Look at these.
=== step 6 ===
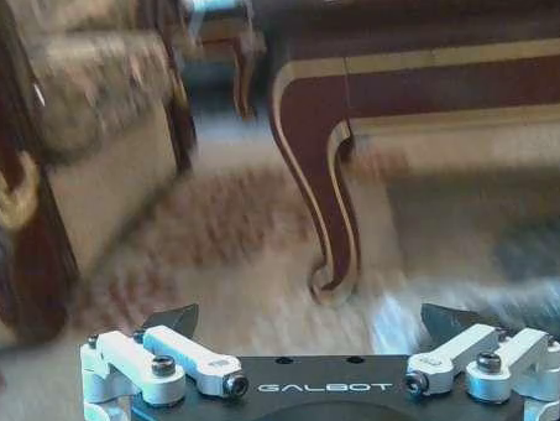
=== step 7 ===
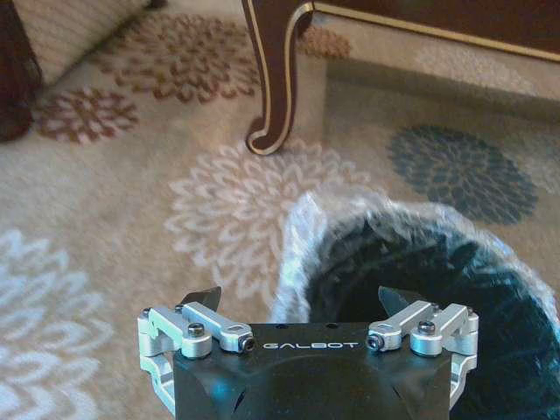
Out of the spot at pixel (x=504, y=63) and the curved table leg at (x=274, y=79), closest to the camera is the curved table leg at (x=274, y=79).
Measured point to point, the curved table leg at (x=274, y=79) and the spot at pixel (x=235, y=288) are 38.8 cm apart.
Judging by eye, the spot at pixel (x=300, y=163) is 77.3 cm from the camera.
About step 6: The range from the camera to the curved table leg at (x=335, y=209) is 79.9 cm.
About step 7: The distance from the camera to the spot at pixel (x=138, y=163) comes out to 69.4 cm.
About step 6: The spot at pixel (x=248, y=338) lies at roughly 80.2 cm from the camera.
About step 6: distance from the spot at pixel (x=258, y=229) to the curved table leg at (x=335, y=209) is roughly 40.2 cm
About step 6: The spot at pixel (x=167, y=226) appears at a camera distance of 124.7 cm.
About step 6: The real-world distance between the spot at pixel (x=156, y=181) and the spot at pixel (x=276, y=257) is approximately 47.5 cm.
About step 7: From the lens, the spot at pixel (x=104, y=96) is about 82.8 cm away.
